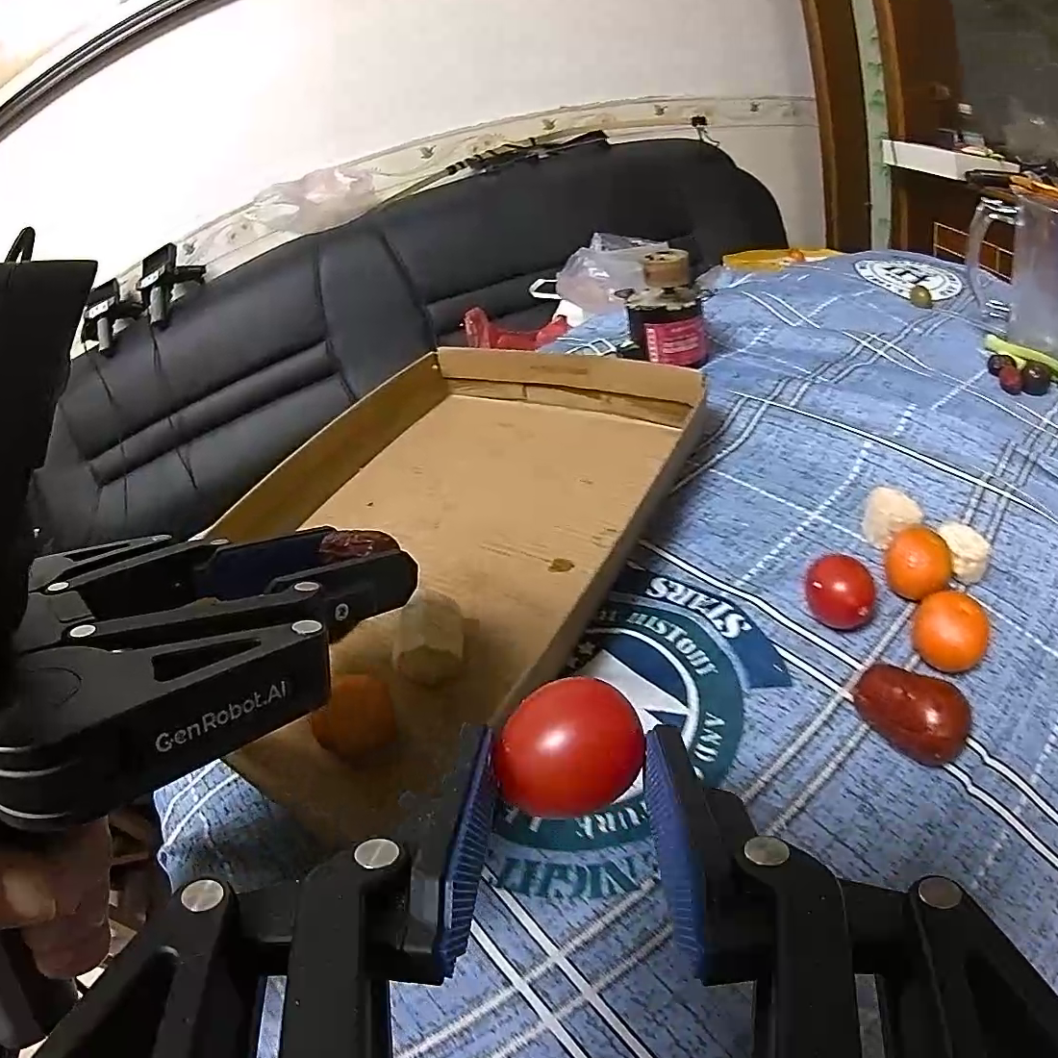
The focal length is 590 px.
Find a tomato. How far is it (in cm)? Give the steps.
Position in the image: (568, 752)
Opposite edges: (552, 682), (585, 814)
Span in the image = √((585 − 552)² + (814 − 682)²) = 136 px
Physical span ≈ 2.8 cm
Depth = focal length × physical span ÷ span in the image = 590 × 2.8 ÷ 136 = 12.1 cm
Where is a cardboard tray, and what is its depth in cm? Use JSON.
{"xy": [520, 475], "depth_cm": 33.4}
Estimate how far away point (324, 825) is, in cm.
16.3
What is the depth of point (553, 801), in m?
0.112
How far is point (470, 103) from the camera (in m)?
1.012
